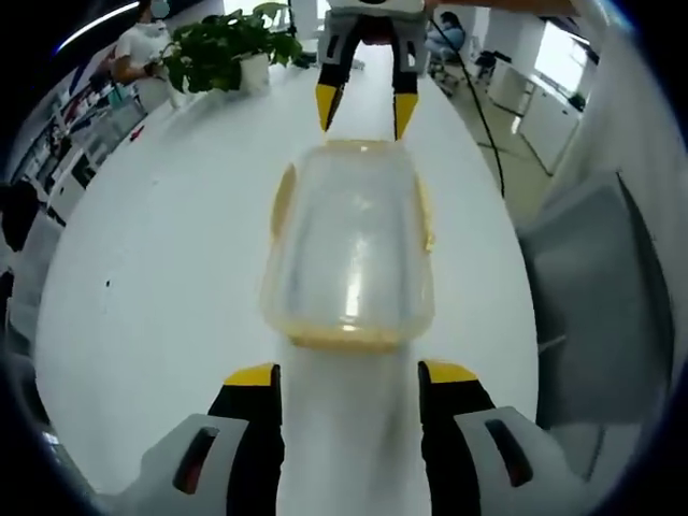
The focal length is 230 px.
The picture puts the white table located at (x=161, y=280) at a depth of 210 millimetres.
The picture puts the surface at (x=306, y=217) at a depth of 248 millimetres.
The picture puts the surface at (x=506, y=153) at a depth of 1685 millimetres.
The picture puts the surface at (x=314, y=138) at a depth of 328 millimetres.
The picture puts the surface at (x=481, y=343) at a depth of 186 millimetres.
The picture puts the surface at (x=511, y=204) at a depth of 1363 millimetres.
